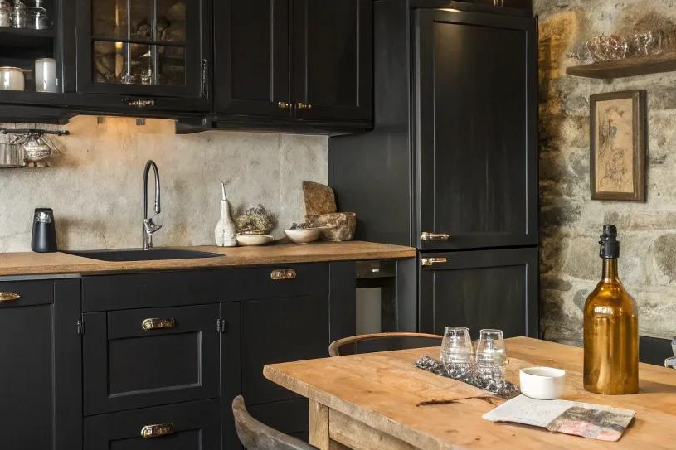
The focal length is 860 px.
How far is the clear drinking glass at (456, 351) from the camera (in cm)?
220.7
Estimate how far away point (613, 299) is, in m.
1.936
